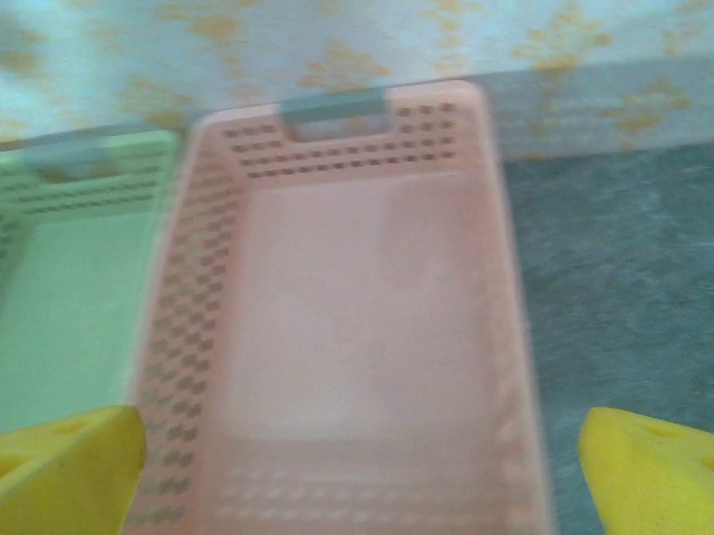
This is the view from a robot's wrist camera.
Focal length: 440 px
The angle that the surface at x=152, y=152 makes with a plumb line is 6 deg.
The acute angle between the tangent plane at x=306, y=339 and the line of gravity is 90 deg.
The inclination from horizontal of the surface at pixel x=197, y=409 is 85 deg.
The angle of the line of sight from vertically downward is 29 deg.
